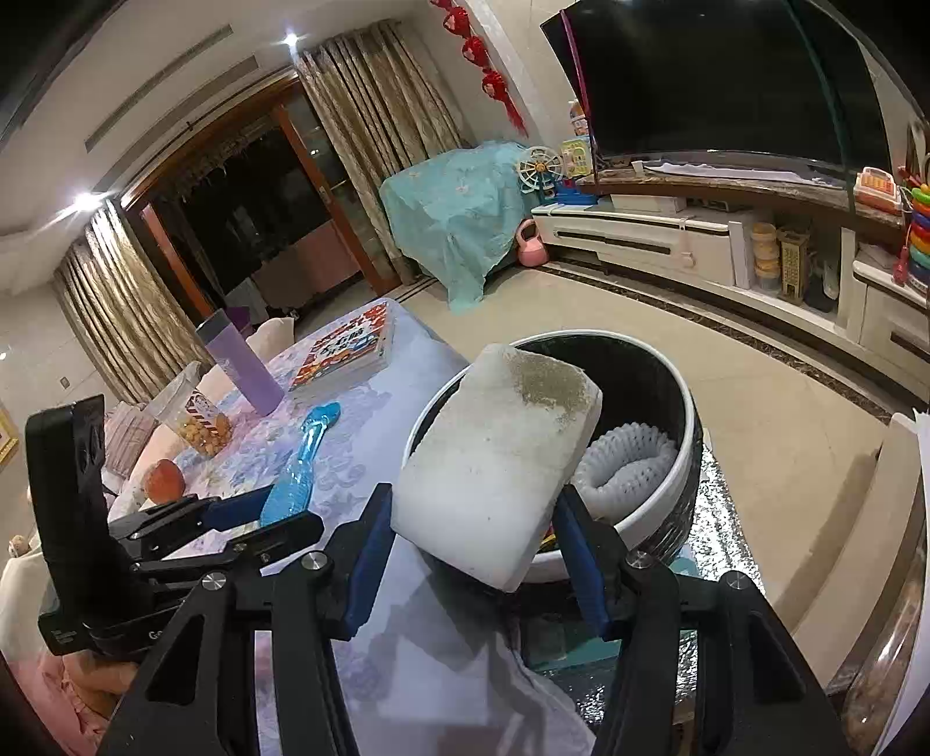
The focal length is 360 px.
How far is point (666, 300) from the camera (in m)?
1.157
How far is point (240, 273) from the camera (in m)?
3.037
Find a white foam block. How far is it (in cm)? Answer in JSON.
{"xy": [476, 492], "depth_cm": 11.0}
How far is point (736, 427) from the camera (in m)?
0.680
